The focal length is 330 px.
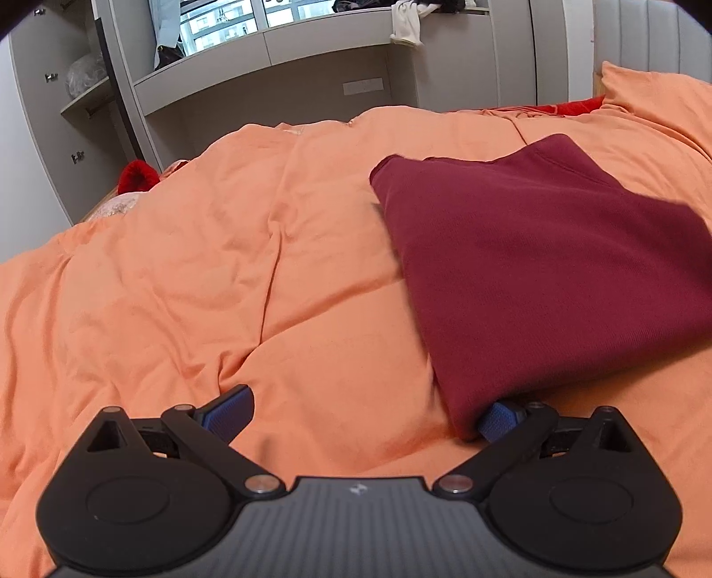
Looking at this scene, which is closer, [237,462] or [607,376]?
[237,462]

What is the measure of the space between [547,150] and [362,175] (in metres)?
0.212

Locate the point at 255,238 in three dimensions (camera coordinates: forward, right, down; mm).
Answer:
(338, -114, -76)

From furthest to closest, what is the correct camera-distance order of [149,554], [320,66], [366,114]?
[320,66]
[366,114]
[149,554]

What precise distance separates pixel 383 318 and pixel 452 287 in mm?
65

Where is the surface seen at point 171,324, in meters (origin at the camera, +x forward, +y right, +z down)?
(0.262, -0.170, 0.013)

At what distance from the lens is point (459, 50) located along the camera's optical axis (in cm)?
123.1

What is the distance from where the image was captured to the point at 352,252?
0.918 ft

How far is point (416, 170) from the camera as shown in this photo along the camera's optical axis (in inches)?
9.96

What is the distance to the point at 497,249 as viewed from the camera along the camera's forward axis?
6.41 inches

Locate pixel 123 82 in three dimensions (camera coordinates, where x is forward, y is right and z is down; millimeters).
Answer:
(958, -1109, -1062)

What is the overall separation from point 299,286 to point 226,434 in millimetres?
177

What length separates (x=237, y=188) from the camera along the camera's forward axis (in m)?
0.411

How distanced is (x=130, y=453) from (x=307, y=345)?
0.542ft

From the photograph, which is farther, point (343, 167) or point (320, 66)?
point (320, 66)

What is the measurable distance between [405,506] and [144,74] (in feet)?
6.597

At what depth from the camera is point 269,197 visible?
38.3cm

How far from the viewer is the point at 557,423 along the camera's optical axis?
8.3 centimetres

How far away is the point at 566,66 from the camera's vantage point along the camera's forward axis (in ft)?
4.138

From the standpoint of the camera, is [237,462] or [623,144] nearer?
[237,462]

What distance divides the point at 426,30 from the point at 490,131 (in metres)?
1.293

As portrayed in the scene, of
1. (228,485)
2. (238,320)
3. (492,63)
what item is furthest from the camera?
(492,63)

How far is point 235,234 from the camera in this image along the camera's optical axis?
350 millimetres
